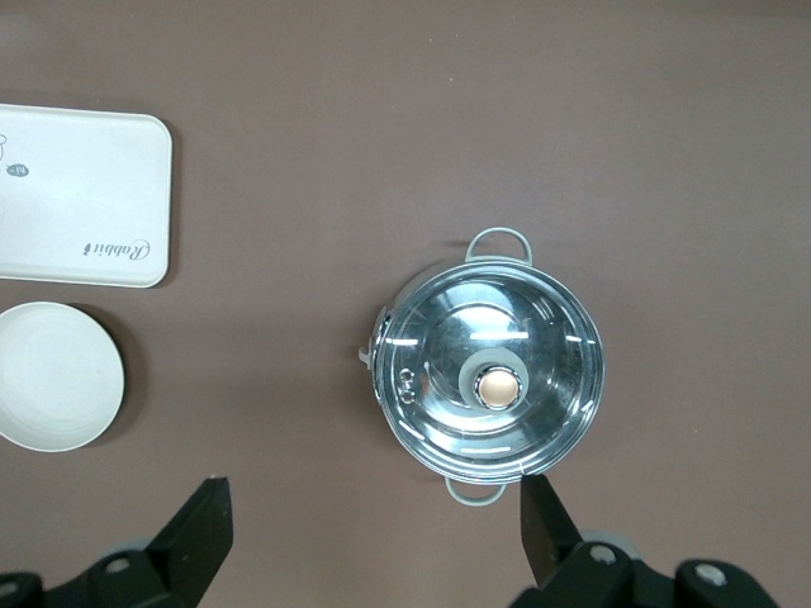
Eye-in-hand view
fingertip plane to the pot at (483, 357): 32.3cm.
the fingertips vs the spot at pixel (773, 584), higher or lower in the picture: Higher.
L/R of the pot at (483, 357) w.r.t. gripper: Right.
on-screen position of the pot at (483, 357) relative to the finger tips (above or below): Above.
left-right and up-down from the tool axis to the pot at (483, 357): Right: 8.8cm; down: 3.0cm.
